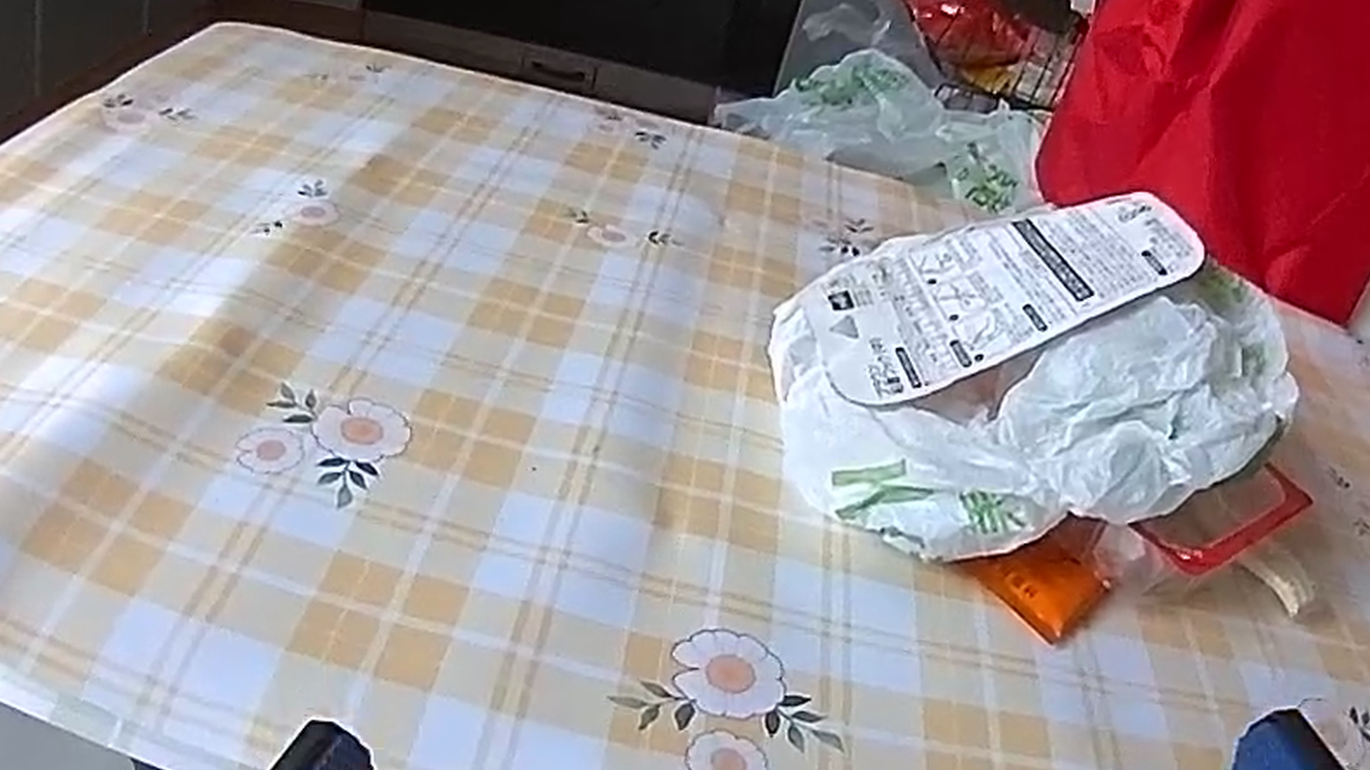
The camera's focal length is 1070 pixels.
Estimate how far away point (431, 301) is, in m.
0.48
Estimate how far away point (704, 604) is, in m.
0.38
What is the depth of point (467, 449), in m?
0.40
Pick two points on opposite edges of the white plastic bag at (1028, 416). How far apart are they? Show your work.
True size ≈ 21.7 cm
Opposite edges: (784, 433), (1298, 398)
Apparent size = √((1298 - 784)² + (433 - 398)²) = 515 px
